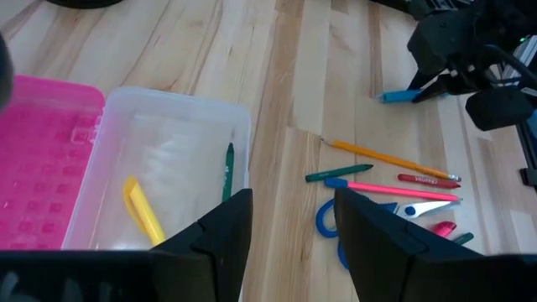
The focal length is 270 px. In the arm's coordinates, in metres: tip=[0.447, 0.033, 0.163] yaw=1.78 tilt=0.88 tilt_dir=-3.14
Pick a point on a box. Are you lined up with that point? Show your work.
Box: pixel (172, 126)
Going straight down, the gripper lands at: (240, 258)
Error right in the image ≈ -0.079 m
Error up in the image ≈ 0.126 m
Image right, in the arm's axes = (cos(yaw), sin(yaw)) = (cos(1.78), sin(1.78)) = (-0.208, 0.978)
Image up, in the arm's axes = (-sin(yaw), cos(yaw)) = (-0.978, -0.208)
Move = error right * image right + error up * image up = -0.079 * (-0.208, 0.978) + 0.126 * (-0.978, -0.208) = (-0.107, -0.103) m
New position = tip + move = (0.447, 0.033) + (-0.107, -0.103) = (0.340, -0.070) m
Length of the move = sqrt((-0.107)^2 + (-0.103)^2) = 0.149 m
Lined up (within 0.02 m)? 0.149 >= 0.02, so no
